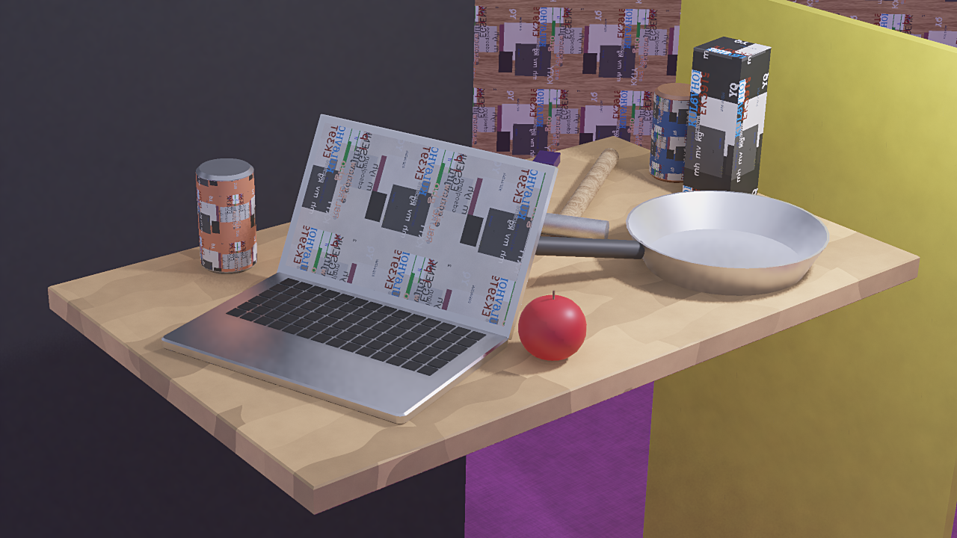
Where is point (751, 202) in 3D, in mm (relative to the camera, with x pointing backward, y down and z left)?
(-2037, -83, -340)

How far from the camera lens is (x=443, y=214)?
5.872 ft

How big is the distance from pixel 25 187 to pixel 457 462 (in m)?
1.016

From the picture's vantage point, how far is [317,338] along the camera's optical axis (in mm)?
1720

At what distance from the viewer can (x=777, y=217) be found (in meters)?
2.017

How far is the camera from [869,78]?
7.040 ft

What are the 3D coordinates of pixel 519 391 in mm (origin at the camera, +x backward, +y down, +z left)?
(-1649, 124, -42)

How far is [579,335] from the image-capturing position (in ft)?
5.531

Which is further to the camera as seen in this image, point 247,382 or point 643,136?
point 643,136

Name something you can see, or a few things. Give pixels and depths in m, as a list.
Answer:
- box (726, 116): 2.064 m
- laptop (386, 273): 1.812 m

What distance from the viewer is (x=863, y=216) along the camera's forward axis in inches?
87.02

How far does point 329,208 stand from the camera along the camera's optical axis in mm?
1857

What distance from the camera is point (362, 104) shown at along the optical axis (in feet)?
8.163

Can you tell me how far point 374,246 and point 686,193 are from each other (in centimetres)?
44.0

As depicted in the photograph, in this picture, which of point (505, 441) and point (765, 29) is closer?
point (765, 29)

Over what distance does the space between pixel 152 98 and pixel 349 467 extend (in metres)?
0.915

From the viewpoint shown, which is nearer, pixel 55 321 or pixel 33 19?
pixel 33 19

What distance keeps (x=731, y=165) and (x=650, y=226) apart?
15.9 cm
